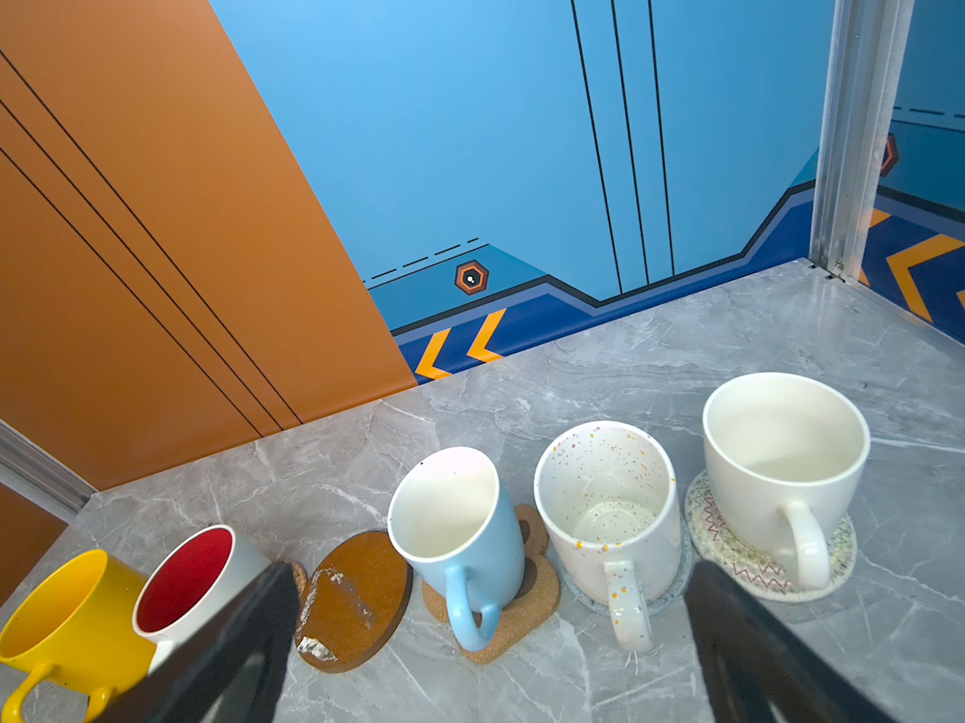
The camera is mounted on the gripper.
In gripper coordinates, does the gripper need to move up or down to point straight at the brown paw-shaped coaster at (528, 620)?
To aim directly at the brown paw-shaped coaster at (528, 620), the end effector must shift, in its own frame, down.

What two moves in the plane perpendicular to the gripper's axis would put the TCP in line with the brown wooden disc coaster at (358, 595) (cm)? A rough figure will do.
Shift 12 centimetres to the left and 26 centimetres down.

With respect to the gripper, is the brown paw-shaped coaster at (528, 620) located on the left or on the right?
The answer is right.

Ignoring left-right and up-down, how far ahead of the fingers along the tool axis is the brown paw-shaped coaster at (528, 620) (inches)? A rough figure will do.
It's 5 inches.

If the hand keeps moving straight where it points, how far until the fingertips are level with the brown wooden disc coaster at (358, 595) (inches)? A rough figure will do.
I'd say 7 inches.

